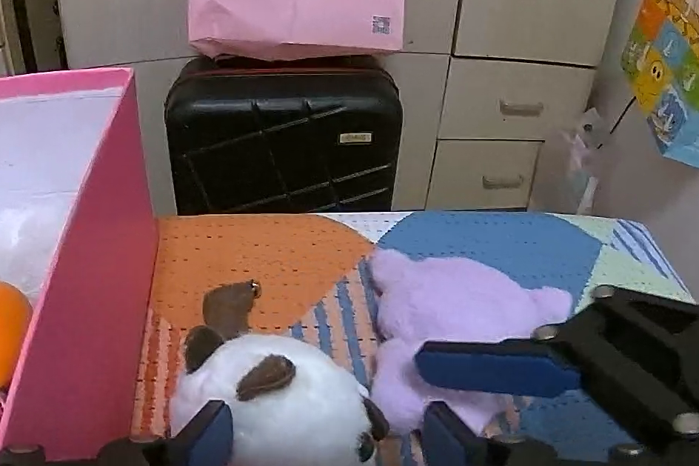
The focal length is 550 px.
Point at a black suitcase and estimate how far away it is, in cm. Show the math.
Pixel: (284, 136)
Edge pixels: (167, 136), (401, 131)
Size in the image = sqrt((401 - 167)^2 + (136 - 131)^2) = 234 px
Physical size: about 34.8 cm
Depth = focal length * physical size / size in the image = 550 * 34.8 / 234 = 81.8 cm
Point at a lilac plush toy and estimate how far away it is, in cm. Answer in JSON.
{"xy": [458, 301], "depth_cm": 24.5}
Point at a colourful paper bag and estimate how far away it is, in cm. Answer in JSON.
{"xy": [695, 72], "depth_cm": 60.1}
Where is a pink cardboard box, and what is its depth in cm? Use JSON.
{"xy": [81, 287], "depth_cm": 16.7}
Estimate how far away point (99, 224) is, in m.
0.189
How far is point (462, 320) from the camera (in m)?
0.239
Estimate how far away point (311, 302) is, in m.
0.289
